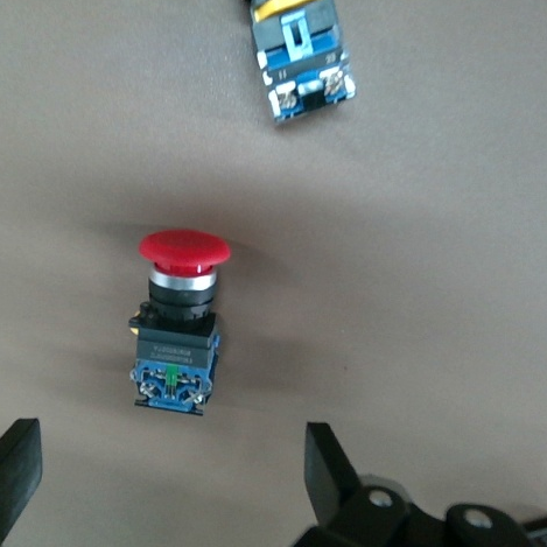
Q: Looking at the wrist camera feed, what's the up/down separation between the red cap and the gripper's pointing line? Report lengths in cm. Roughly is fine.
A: Up by 6 centimetres.
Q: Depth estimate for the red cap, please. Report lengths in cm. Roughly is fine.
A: 18 centimetres.
